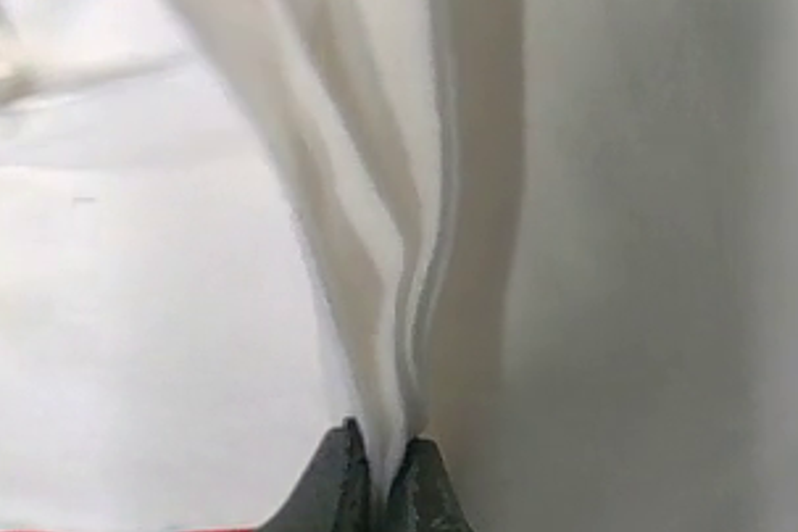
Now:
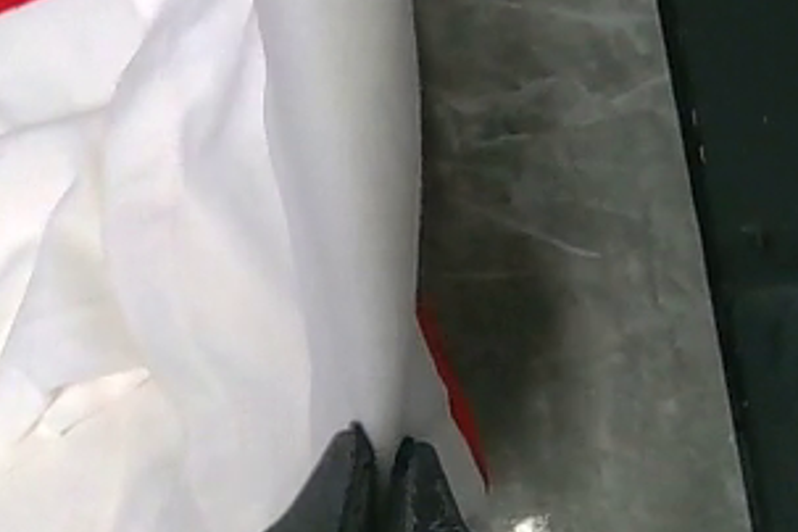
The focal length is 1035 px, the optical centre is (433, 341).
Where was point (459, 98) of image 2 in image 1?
out of view
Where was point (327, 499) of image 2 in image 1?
on the gripper
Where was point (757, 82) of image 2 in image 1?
out of view
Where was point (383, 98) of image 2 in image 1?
moved
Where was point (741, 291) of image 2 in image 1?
out of view
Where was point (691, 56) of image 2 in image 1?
out of view
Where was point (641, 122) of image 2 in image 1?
out of view
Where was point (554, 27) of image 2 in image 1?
out of view
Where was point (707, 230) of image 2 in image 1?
out of view
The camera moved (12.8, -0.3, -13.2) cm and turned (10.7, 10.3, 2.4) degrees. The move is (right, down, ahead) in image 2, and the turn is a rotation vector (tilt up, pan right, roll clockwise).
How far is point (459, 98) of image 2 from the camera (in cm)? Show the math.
Same point in image 1: out of view, so can't triangulate
Depth by eye ≈ 32.6 cm
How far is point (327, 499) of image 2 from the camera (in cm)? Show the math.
Same point in image 1: it moves with the camera, so can't triangulate
Depth by eye ≈ 11.6 cm
